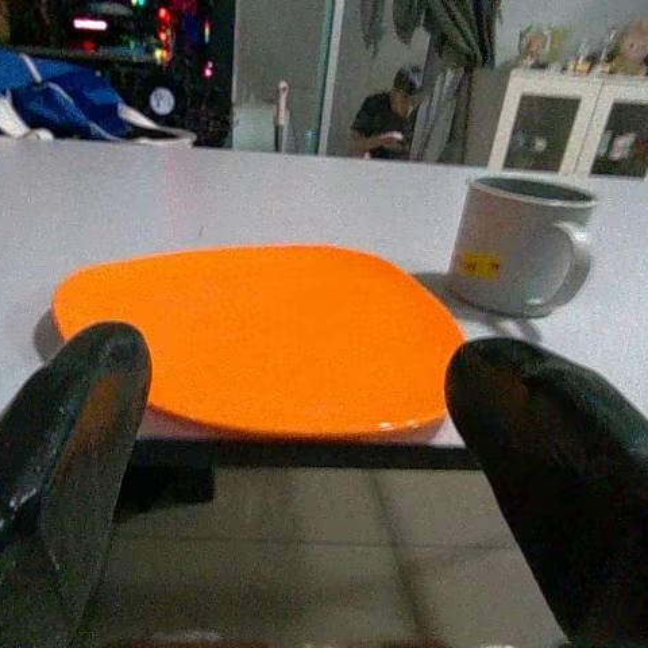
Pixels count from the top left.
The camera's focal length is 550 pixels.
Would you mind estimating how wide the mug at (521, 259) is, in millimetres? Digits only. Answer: 83
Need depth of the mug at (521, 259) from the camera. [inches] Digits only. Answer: 13.3
